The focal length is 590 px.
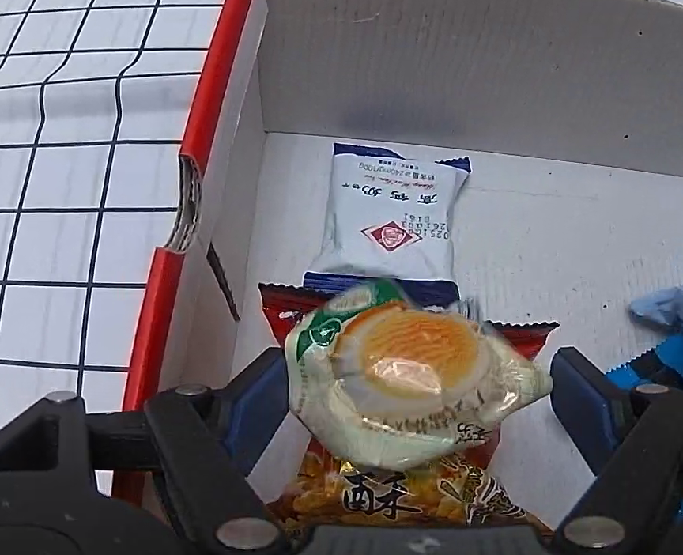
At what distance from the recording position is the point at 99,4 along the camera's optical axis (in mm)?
322

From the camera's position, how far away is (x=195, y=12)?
1.048 ft

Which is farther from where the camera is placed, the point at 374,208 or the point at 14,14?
the point at 14,14

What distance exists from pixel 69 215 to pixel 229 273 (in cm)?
10.6

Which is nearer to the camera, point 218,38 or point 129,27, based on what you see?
point 218,38

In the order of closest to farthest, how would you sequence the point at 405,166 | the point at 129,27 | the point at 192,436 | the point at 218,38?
the point at 192,436
the point at 218,38
the point at 405,166
the point at 129,27

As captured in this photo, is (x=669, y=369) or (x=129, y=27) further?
(x=129, y=27)

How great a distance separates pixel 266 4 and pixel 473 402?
16.5 cm

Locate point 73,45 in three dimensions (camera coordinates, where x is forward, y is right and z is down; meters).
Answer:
(0.307, -0.163, -0.131)

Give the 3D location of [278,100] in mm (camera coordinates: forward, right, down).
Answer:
(261, -30, -80)

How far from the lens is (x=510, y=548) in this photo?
0.193ft

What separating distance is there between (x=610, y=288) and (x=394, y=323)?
161 millimetres

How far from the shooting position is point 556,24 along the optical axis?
0.208m

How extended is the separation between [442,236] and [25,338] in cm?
19.1

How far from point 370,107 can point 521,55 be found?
0.073 m

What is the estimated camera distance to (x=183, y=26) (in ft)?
1.031

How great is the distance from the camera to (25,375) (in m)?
0.233

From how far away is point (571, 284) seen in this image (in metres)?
0.259

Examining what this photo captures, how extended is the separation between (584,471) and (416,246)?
0.120 meters

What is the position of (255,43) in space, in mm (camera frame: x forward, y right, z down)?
(197, -32, -82)

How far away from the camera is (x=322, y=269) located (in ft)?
0.800

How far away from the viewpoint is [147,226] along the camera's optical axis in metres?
0.264

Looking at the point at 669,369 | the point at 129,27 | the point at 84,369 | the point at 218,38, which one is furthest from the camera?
the point at 129,27
